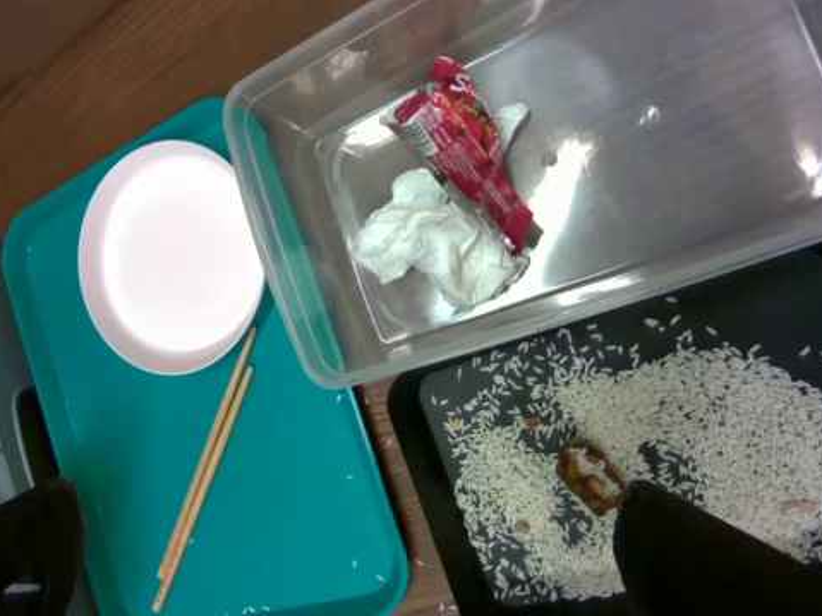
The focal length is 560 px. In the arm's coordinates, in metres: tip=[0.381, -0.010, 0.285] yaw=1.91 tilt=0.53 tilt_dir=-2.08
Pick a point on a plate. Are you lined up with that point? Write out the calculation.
Plate: pixel (170, 273)
Where the gripper would land: (508, 340)
Offset right in the image ~ -0.274 m
Offset up in the image ~ 0.045 m
Image right, in the arm's axes = (cos(yaw), sin(yaw)) = (cos(1.91), sin(1.91)) = (-0.333, 0.943)
Image up, in the arm's axes = (-sin(yaw), cos(yaw)) = (-0.943, -0.333)
Move = offset right * image right + offset up * image up = -0.274 * (-0.333, 0.943) + 0.045 * (-0.943, -0.333) = (0.049, -0.273) m
New position = tip + move = (0.381, -0.010) + (0.049, -0.273) = (0.430, -0.283) m
Distance to move = sqrt(0.049**2 + (-0.273)**2) = 0.277 m
Lined up (within 0.02 m)? 0.277 >= 0.02, so no
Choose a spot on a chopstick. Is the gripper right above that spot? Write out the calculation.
Chopstick: pixel (246, 349)
Where the gripper would land: (508, 340)
Offset right in the image ~ -0.198 m
Offset up in the image ~ -0.014 m
Image right, in the arm's axes = (cos(yaw), sin(yaw)) = (cos(1.91), sin(1.91)) = (-0.333, 0.943)
Image up, in the arm's axes = (-sin(yaw), cos(yaw)) = (-0.943, -0.333)
Move = offset right * image right + offset up * image up = -0.198 * (-0.333, 0.943) + (-0.014) * (-0.943, -0.333) = (0.079, -0.182) m
New position = tip + move = (0.381, -0.010) + (0.079, -0.182) = (0.460, -0.192) m
Distance to move = sqrt(0.079**2 + (-0.182)**2) = 0.198 m
Lined up (within 0.02 m)? 0.198 >= 0.02, so no
